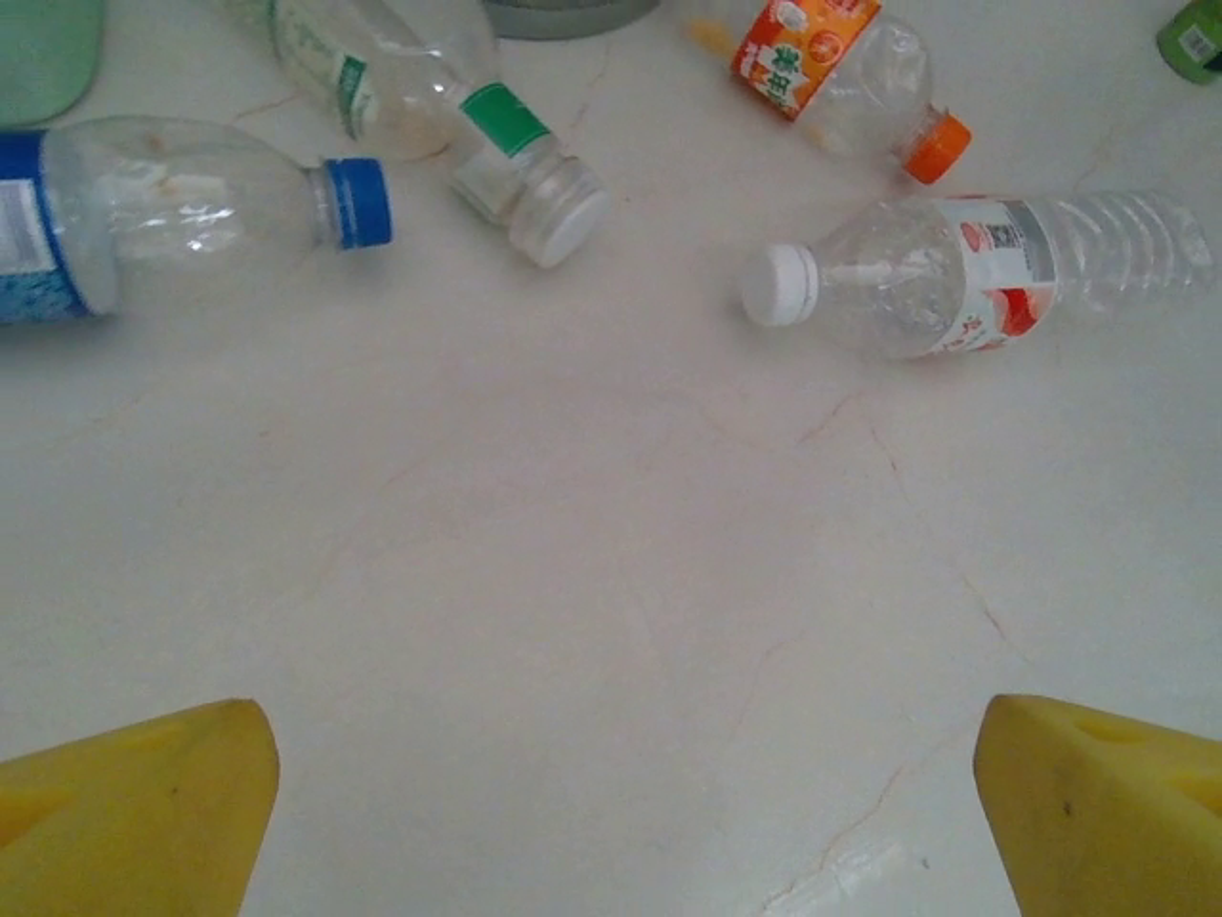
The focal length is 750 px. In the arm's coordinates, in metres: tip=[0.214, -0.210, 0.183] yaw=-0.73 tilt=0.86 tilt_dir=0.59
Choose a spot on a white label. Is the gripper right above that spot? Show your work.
White label: at (999, 234)
Going straight down, the gripper lands at: (478, 748)
Error right in the image ~ 0.186 m
Error up in the image ~ 0.189 m
Image right, in the arm's axes = (cos(yaw), sin(yaw)) = (cos(-0.73), sin(-0.73)) = (0.745, -0.667)
Image up, in the arm's axes = (-sin(yaw), cos(yaw)) = (0.667, 0.745)
Move = error right * image right + error up * image up = 0.186 * (0.745, -0.667) + 0.189 * (0.667, 0.745) = (0.265, 0.017) m
Goal = tip + move = (0.214, -0.210) + (0.265, 0.017) = (0.479, -0.193) m
Length of the move = sqrt(0.265**2 + 0.017**2) = 0.266 m
Lined up (within 0.02 m)? 0.266 >= 0.02, so no
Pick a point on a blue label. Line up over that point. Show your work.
Blue label: at (35, 281)
Going straight down, the gripper lands at: (478, 748)
Error right in the image ~ -0.140 m
Error up in the image ~ 0.125 m
Image right, in the arm's axes = (cos(yaw), sin(yaw)) = (cos(-0.73), sin(-0.73)) = (0.745, -0.667)
Image up, in the arm's axes = (-sin(yaw), cos(yaw)) = (0.667, 0.745)
Move = error right * image right + error up * image up = -0.140 * (0.745, -0.667) + 0.125 * (0.667, 0.745) = (-0.021, 0.187) m
Goal = tip + move = (0.214, -0.210) + (-0.021, 0.187) = (0.193, -0.023) m
Length of the move = sqrt((-0.021)**2 + 0.187**2) = 0.188 m
Lined up before the move (within 0.02 m)? 0.188 >= 0.02, so no
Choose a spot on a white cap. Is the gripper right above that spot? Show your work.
White cap: at (778, 281)
Going straight down, the gripper lands at: (478, 748)
Error right in the image ~ 0.097 m
Error up in the image ~ 0.165 m
Image right, in the arm's axes = (cos(yaw), sin(yaw)) = (cos(-0.73), sin(-0.73)) = (0.745, -0.667)
Image up, in the arm's axes = (-sin(yaw), cos(yaw)) = (0.667, 0.745)
Move = error right * image right + error up * image up = 0.097 * (0.745, -0.667) + 0.165 * (0.667, 0.745) = (0.182, 0.058) m
Goal = tip + move = (0.214, -0.210) + (0.182, 0.058) = (0.396, -0.152) m
Length of the move = sqrt(0.182**2 + 0.058**2) = 0.191 m
Lined up (within 0.02 m)? 0.191 >= 0.02, so no
